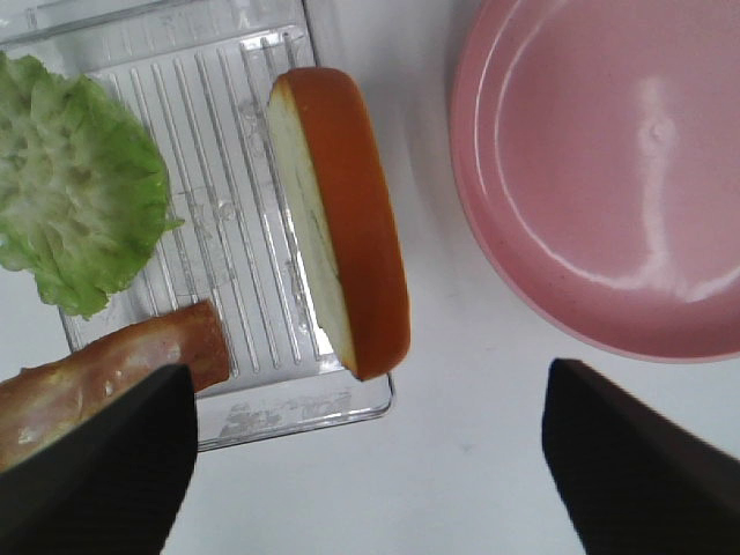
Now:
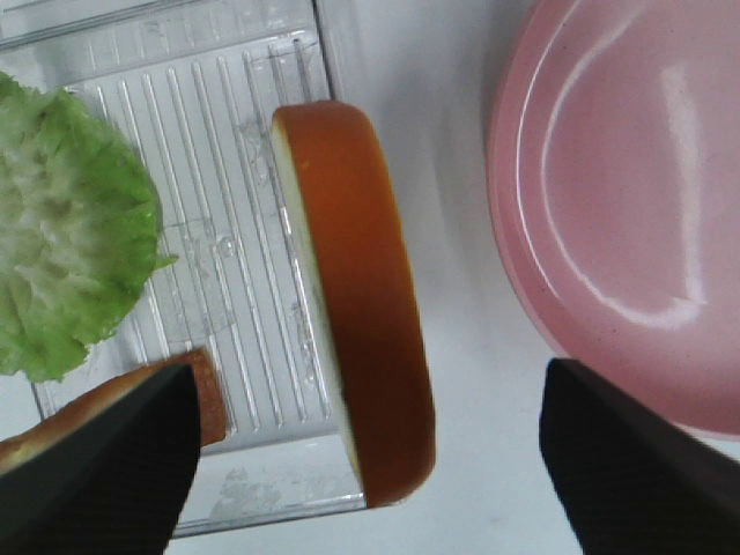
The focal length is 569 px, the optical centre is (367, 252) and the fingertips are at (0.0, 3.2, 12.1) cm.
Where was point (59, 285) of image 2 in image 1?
[83, 240]
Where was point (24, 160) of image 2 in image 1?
[53, 133]
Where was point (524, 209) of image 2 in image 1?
[483, 175]
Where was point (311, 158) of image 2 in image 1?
[312, 104]
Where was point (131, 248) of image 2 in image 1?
[143, 212]
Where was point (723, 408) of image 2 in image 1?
[660, 339]
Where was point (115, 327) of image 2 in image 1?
[129, 281]
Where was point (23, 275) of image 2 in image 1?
[55, 228]
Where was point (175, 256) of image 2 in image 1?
[181, 219]
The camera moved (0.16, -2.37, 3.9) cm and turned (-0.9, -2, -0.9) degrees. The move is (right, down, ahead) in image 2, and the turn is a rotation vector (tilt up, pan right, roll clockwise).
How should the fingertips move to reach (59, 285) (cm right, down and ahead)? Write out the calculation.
In image 1: (83, 240)
Lens distortion: small
Corrected for the turn = (83, 240) rotated by (0.9, 2, 0.9) degrees = (108, 227)
Shift in y = 227 - 285 = -58 px
Pixels from centre = 227 - 252 = -25 px
Depth = (focal length * move down - pixels from centre * move ahead) / shift = (569 * (-2.37) - (-25) * 3.9) / (-58) = (-1348.53 - (-97.5)) / (-58) = -1251.03 / (-58) = 21.6 cm
Right of the camera = (x - centre x) * depth / focal length = (59 - 367) * 21.6 / 569 = -11.7 cm
Down from the camera = (y - centre y) * depth / focal length = (285 - 252) * 21.6 / 569 = 1.3 cm
Offset = (right, down, depth) - fingertips = (-11.7, 1.3, 21.6) - (0.0, 3.2, 12.1) = (-11.7, -1.9, 9.5) cm
If I closed now, would that point be between the fingertips? no
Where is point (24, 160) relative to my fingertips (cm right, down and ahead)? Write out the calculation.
In image 1: (53, 133)
Lens distortion: small
Corrected for the turn = (53, 133) rotated by (0.9, 2, 0.9) degrees = (79, 121)
Shift in x = 79 - 24 = 55 px
Pixels from centre = 79 - 367 = -288 px
Depth = (focal length * move right - pixels from centre * move ahead) / shift = (569 * 0.16 - (-288) * 3.9) / 55 = (91.04 - (-1123.2)) / 55 = 1214.24 / 55 = 22.1 cm
Right of the camera ~ -13.2 cm
Down from the camera ~ -3.5 cm
Offset = (right, down, depth) - fingertips = (-13.2, -3.5, 22.1) - (0.0, 3.2, 12.1) = (-13.2, -6.7, 10.0) cm
If I closed now, would that point be between the fingertips? no
